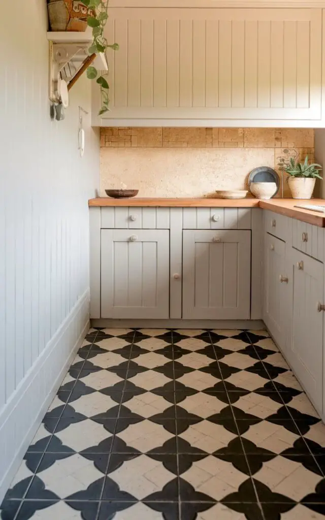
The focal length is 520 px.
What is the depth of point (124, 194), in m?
3.752
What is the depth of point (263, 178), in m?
4.098
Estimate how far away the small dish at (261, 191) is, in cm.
388.1
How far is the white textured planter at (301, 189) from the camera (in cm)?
391.4
